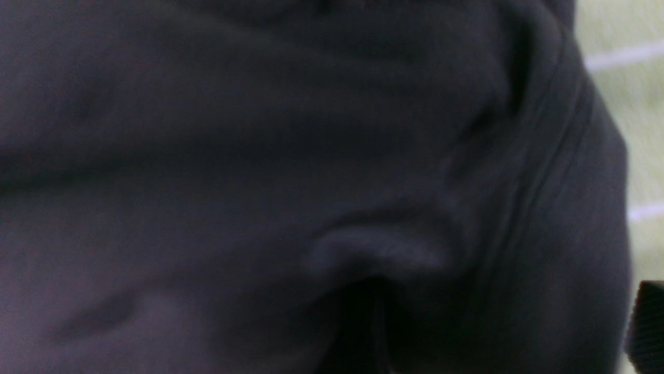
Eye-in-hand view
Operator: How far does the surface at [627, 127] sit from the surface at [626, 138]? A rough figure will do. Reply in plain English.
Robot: 3 mm or so.
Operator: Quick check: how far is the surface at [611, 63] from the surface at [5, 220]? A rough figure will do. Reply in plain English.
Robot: Somewhere around 146 mm.
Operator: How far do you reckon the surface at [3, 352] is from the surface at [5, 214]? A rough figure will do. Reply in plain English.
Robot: I'd say 38 mm.
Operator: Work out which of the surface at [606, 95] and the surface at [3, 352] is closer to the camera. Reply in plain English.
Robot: The nearer one is the surface at [606, 95].
